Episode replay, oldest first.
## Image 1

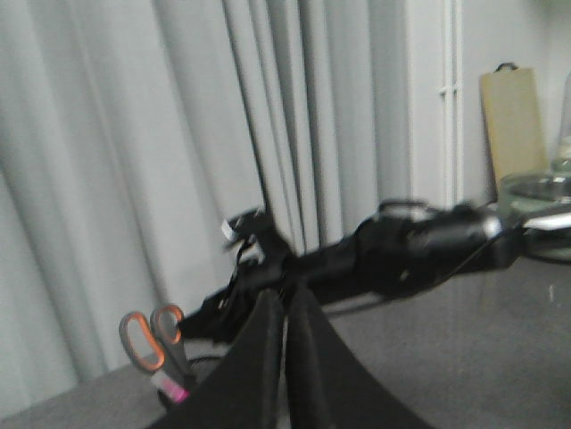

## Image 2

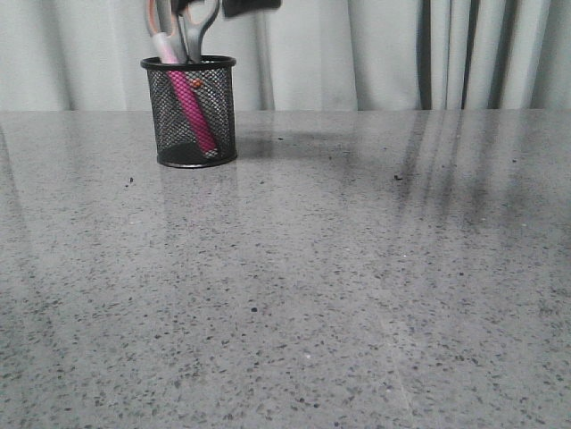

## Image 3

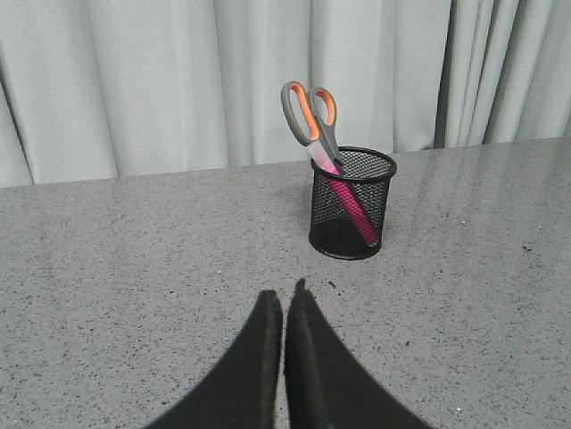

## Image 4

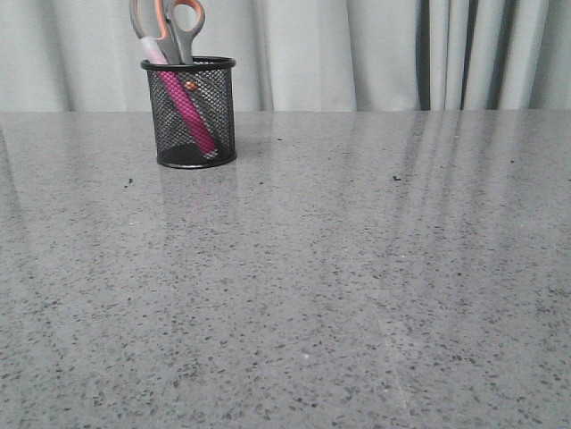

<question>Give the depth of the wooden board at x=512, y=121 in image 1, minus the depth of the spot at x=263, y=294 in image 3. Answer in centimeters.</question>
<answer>110.6 cm</answer>
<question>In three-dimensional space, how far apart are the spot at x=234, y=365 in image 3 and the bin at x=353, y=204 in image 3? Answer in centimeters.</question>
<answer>37.5 cm</answer>
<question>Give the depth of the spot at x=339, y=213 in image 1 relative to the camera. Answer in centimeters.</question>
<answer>90.9 cm</answer>
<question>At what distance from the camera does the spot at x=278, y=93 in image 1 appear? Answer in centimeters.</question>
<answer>77.8 cm</answer>
